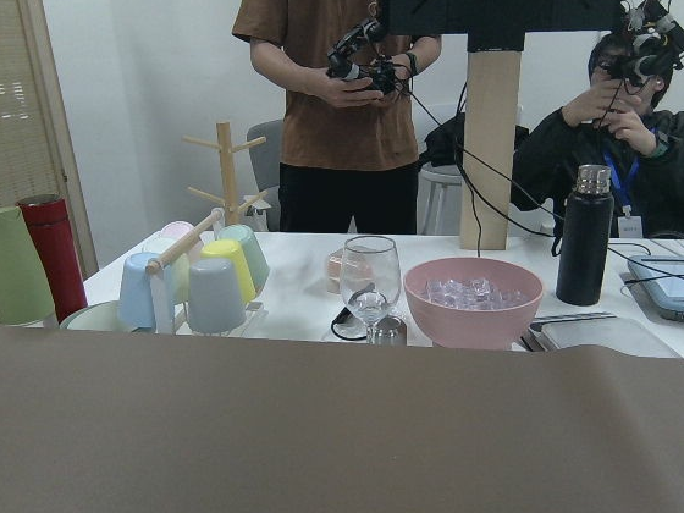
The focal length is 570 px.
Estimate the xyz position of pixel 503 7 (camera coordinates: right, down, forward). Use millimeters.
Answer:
(292, -449, 1036)

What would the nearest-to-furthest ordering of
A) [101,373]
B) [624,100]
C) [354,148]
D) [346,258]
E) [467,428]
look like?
[467,428] < [101,373] < [346,258] < [624,100] < [354,148]

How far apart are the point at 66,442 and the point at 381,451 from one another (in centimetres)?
27.5

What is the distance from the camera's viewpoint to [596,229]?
2.911 ft

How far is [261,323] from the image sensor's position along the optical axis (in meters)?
0.914

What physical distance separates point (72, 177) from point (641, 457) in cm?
195.7

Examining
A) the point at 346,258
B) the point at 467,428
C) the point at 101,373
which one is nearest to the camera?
the point at 467,428

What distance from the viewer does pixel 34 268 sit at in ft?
2.459

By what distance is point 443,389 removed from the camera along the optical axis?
1.810 feet

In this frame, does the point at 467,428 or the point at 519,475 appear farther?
the point at 467,428

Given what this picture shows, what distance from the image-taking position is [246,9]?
138.3 centimetres

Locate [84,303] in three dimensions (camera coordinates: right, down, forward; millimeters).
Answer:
(-391, 72, 866)

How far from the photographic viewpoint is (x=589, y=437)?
478 millimetres

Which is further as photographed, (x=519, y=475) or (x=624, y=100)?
(x=624, y=100)

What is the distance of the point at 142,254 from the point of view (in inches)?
29.84

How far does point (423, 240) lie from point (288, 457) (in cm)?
85.8

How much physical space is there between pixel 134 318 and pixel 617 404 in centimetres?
57.4

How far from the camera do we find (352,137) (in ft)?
4.687

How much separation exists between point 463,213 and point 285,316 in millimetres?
464

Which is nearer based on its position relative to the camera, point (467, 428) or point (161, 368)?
point (467, 428)

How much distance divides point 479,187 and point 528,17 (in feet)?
1.049

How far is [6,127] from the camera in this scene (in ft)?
5.282

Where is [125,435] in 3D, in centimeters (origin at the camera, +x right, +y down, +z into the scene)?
(-19.3, 15.9, 50.2)
